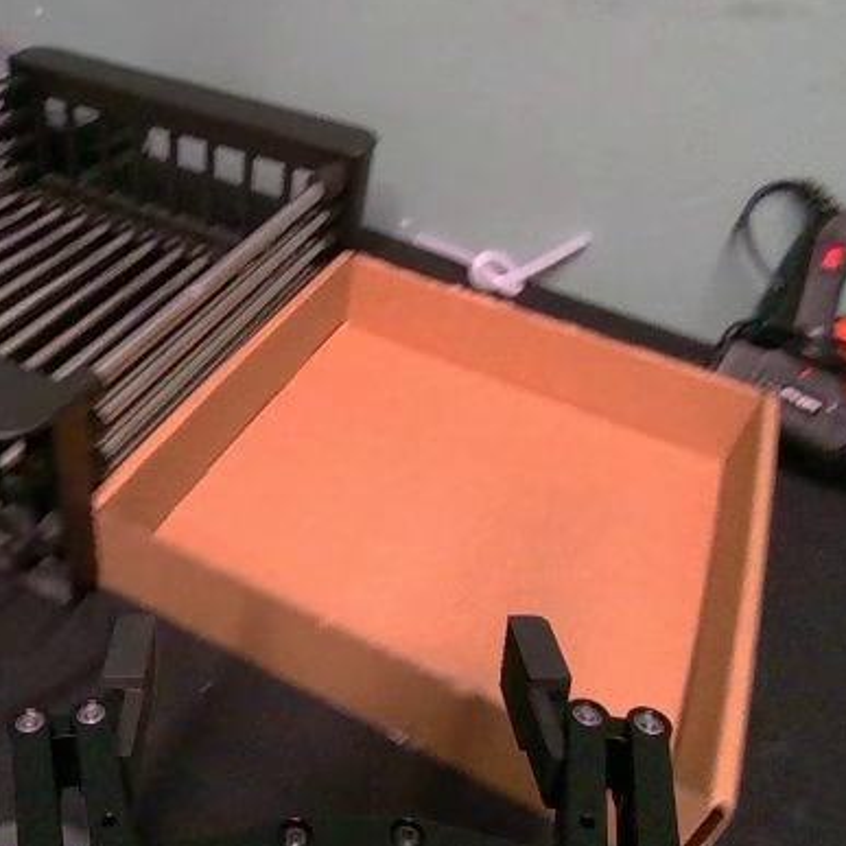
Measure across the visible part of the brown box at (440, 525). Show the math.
True size ≈ 20.1 cm
Endpoints: (160, 429), (755, 634)
Size in the image = √((755 - 160)² + (634 - 429)²) = 629 px
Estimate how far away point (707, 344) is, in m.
0.454
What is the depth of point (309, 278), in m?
0.420
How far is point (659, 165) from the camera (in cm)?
42.4
